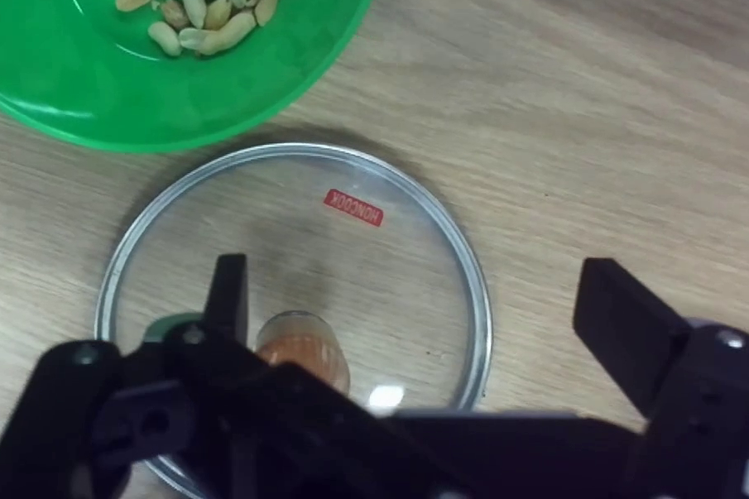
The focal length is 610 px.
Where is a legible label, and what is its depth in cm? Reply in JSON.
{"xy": [342, 202], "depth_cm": 27.2}
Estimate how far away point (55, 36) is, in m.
0.23
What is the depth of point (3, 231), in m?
0.26
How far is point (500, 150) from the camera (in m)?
0.27
